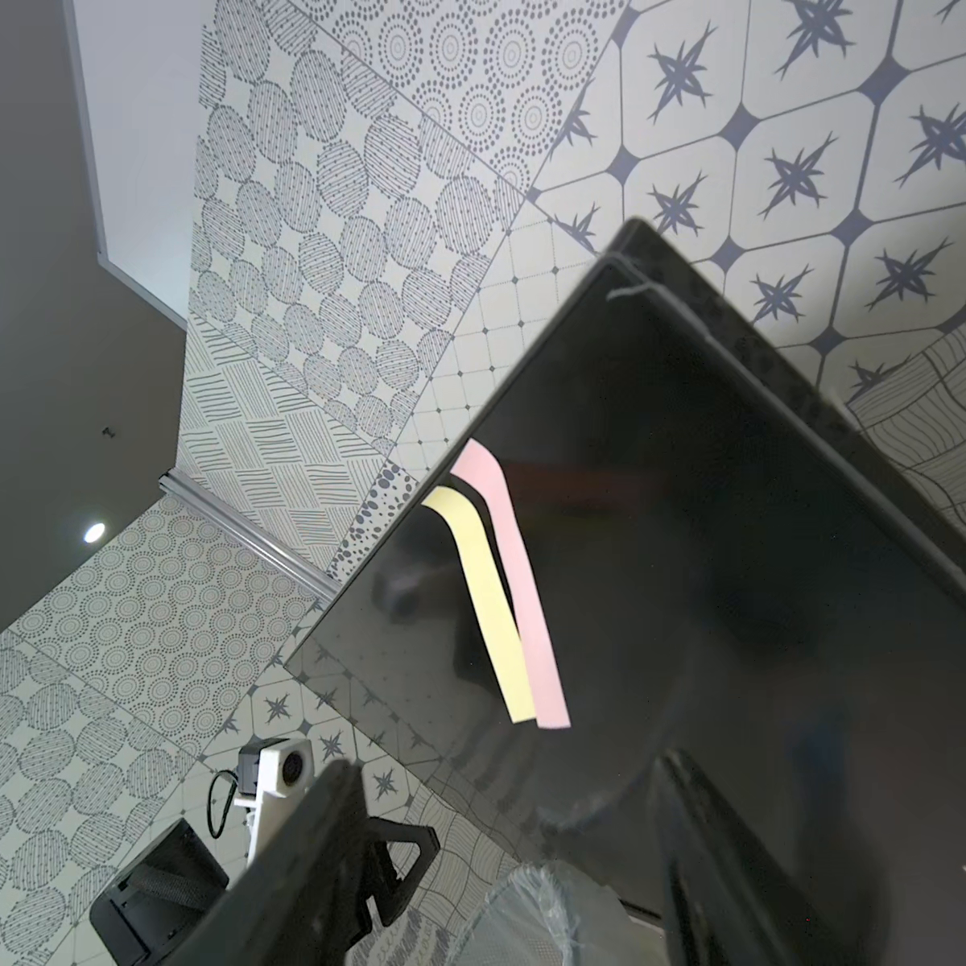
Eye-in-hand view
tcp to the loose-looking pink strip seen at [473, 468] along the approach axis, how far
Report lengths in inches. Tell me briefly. Roughly 3.2 in.
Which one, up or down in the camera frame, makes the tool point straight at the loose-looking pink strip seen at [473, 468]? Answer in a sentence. Go up to aim at the loose-looking pink strip seen at [473, 468].
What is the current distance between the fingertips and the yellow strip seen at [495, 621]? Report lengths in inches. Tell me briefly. 3.0 in.
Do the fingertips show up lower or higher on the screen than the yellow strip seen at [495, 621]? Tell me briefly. In the photo, the fingertips appear lower than the yellow strip seen at [495, 621].
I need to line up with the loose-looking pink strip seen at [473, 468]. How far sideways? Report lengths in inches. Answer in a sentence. It comes to 0.4 in to the left.
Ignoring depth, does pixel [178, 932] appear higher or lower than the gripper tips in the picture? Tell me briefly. In the picture, pixel [178, 932] appears lower than the gripper tips.
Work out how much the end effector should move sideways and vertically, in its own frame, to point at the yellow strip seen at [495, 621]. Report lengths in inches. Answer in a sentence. To center the yellow strip seen at [495, 621] on the tool axis, the gripper moves 0.1 in to the left and 1.1 in down.
